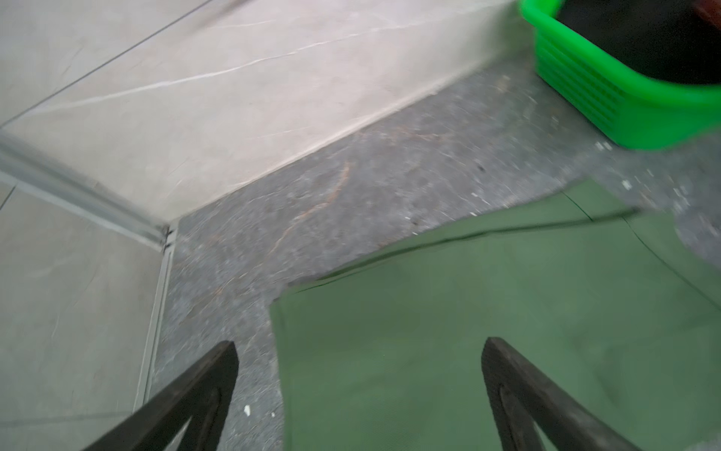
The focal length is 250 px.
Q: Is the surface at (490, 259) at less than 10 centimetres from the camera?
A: no
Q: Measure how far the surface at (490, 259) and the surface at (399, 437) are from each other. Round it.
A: 18 centimetres
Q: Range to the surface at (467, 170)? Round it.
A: 33 centimetres
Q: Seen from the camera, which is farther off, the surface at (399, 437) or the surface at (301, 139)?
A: the surface at (301, 139)
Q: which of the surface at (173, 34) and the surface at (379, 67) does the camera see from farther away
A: the surface at (379, 67)
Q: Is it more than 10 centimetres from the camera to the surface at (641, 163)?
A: yes
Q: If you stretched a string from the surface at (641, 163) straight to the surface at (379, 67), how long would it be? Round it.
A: 35 centimetres
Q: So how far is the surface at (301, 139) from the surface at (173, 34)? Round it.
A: 21 centimetres
